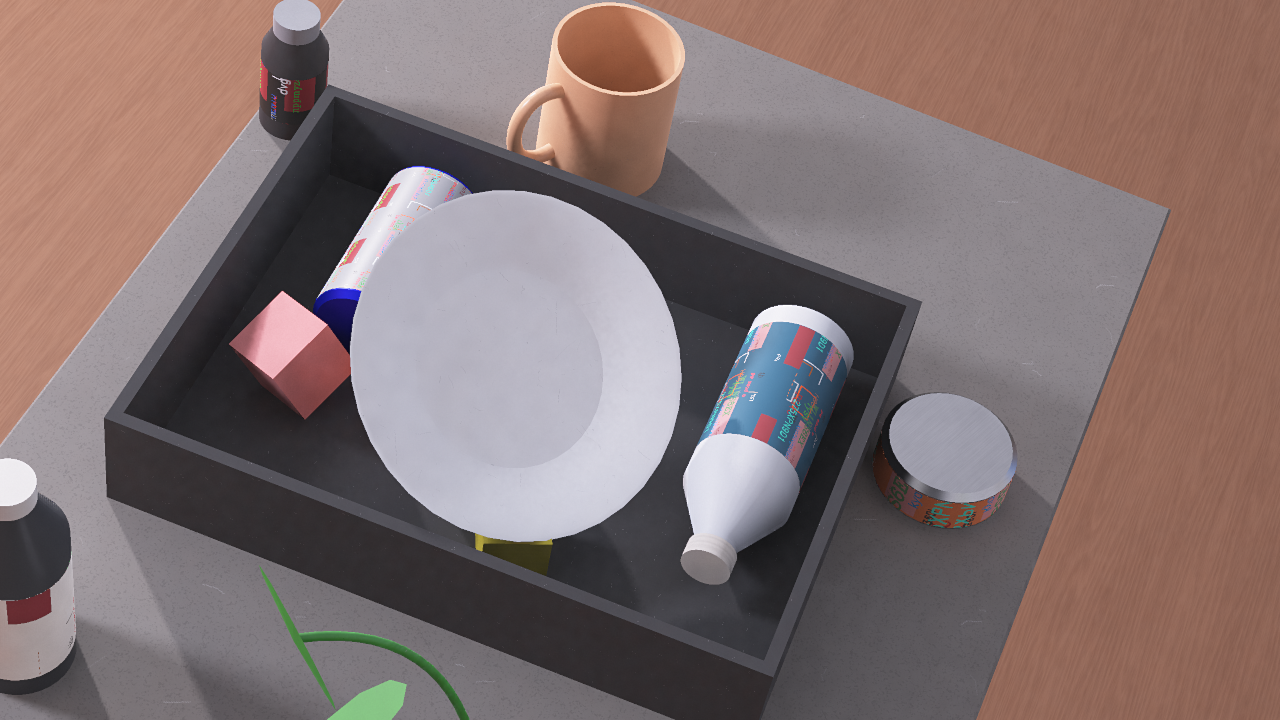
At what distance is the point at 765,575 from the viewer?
4.904 ft

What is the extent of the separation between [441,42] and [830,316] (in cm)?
36.3

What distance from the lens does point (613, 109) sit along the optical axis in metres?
1.608

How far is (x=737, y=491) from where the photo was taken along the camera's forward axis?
145.8 centimetres

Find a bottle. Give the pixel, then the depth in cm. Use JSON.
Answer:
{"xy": [292, 67], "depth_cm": 161.9}

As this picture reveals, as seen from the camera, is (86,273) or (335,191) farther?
(86,273)

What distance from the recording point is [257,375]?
1510mm

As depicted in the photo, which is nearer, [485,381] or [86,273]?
[485,381]

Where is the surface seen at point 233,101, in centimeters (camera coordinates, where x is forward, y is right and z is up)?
(283.3, -45.7, 29.0)

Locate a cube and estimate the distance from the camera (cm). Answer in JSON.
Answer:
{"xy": [293, 354], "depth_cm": 147.6}

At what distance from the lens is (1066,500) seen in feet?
8.644

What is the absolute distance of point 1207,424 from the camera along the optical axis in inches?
107.47

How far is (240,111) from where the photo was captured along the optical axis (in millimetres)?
2824

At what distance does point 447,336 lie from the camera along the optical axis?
4.760ft

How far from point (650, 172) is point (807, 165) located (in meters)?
0.119

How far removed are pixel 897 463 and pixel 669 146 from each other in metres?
0.314

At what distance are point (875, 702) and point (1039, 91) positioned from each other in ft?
5.571

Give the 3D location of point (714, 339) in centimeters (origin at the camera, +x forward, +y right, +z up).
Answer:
(160.7, 4.7, 1.3)

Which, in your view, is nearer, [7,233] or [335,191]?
[335,191]
